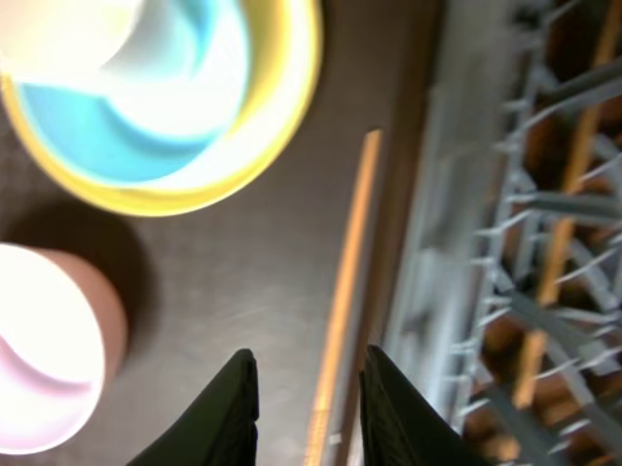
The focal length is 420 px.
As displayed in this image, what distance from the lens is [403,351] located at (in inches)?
7.77

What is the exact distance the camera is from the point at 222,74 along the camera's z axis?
23.9cm

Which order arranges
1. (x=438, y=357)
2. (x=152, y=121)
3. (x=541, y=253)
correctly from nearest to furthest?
(x=438, y=357)
(x=541, y=253)
(x=152, y=121)

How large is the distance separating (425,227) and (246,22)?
15.2 cm

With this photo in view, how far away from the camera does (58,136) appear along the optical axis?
0.215 m

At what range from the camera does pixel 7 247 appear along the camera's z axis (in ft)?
0.720

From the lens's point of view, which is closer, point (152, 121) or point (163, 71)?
point (163, 71)

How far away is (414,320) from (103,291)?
181 millimetres

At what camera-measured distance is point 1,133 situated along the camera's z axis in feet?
0.851

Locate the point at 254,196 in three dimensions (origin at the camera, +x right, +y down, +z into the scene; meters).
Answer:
(-0.034, -0.022, 0.249)

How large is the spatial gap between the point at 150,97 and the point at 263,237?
106 mm

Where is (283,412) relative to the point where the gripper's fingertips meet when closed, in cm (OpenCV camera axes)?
(-1.5, 7.8, 16.7)

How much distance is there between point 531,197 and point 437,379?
0.344 ft

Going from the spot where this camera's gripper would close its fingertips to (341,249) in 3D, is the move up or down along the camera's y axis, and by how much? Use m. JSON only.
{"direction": "up", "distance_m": 0.025}

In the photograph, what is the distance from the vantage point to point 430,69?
23.1 cm

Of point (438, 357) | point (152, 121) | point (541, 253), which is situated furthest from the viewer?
point (152, 121)

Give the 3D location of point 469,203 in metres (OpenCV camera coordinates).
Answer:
(0.067, -0.012, 0.179)

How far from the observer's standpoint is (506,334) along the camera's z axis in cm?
23.7

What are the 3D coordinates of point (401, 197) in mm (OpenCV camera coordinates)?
(51, -20, 240)

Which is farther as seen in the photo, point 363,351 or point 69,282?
point 363,351

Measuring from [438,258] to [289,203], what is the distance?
0.320ft

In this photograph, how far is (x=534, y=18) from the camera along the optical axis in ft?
0.691

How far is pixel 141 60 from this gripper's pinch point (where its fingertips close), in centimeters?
14.9

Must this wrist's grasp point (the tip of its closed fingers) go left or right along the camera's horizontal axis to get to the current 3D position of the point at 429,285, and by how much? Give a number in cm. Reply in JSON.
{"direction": "right", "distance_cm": 5.4}

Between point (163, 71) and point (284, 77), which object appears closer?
point (163, 71)

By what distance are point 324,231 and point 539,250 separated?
115 millimetres

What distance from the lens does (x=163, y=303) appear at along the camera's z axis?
0.262 metres
